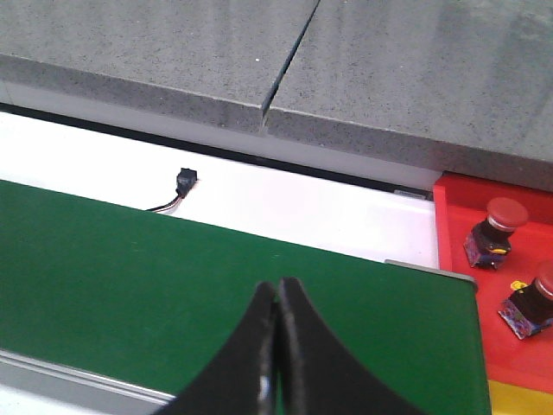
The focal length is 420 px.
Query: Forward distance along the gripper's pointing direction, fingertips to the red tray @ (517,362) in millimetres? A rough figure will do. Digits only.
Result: 211
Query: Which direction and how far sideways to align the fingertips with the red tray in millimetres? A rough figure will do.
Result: right: 213
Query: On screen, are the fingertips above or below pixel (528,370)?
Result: Above.
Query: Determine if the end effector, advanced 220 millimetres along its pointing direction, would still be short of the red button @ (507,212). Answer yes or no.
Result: Yes.
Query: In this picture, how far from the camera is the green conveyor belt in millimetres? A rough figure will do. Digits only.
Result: 330
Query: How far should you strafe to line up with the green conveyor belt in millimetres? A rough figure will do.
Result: left: 115
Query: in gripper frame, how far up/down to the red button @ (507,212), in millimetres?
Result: down: 87
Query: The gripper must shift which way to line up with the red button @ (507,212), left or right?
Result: right
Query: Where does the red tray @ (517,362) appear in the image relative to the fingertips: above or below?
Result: Below.
